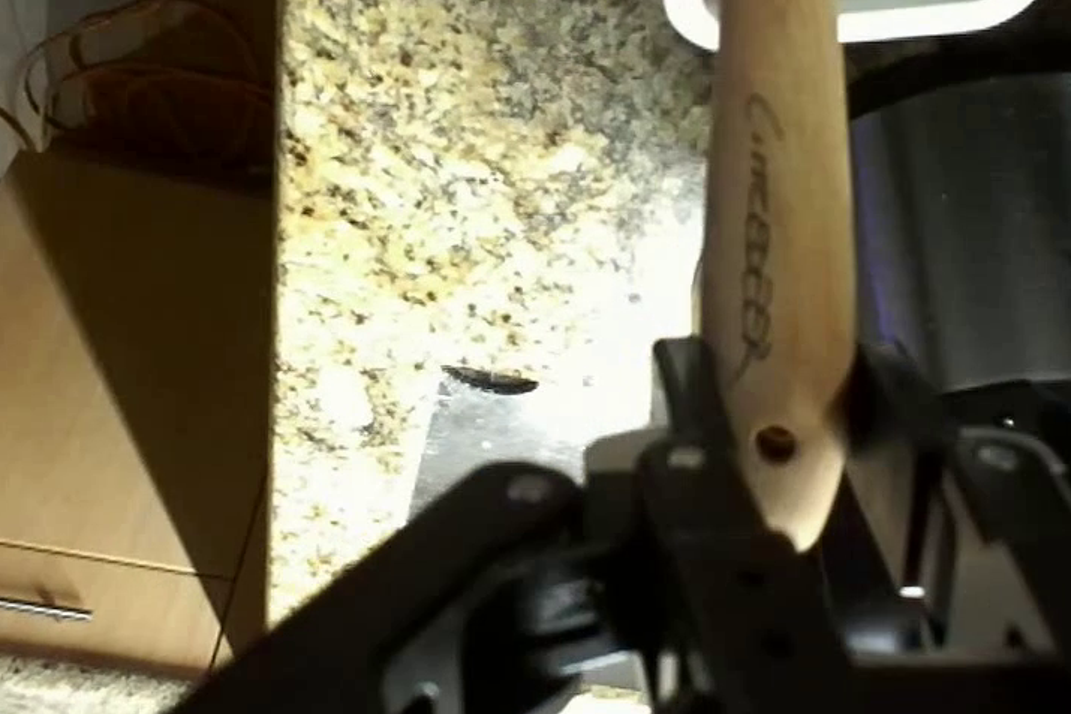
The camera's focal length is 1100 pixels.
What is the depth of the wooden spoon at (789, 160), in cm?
16.6
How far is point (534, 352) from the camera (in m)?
0.63
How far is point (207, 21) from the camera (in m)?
1.54
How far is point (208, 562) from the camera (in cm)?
130.2
